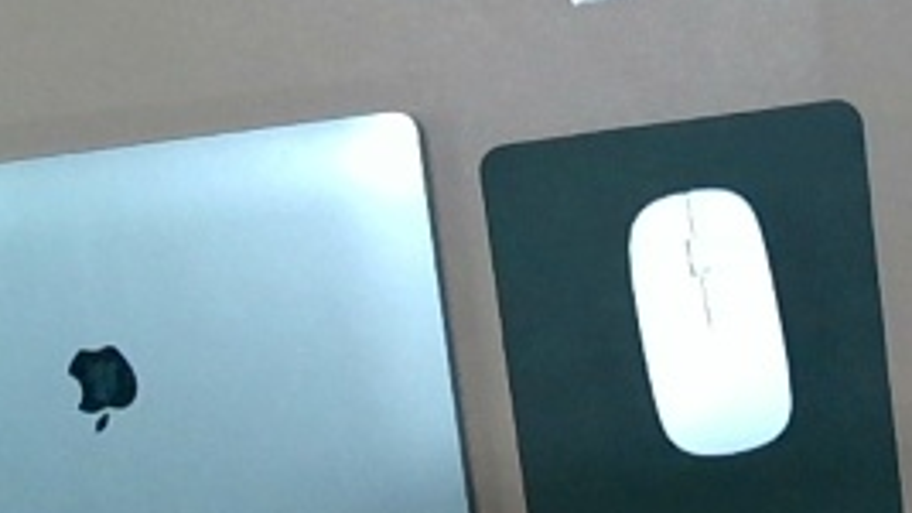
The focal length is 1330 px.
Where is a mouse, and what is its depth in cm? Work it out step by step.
Location: (708, 323)
Endpoints: (685, 194), (734, 453)
Size in the image = √((734 - 685)² + (453 - 194)²) = 264 px
True size ≈ 11.4 cm
Distance = focal length · true size / size in the image = 1330 · 11.4 / 264 = 57.4 cm
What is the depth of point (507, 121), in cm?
57.0
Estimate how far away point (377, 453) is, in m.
0.58
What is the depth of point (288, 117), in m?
0.58
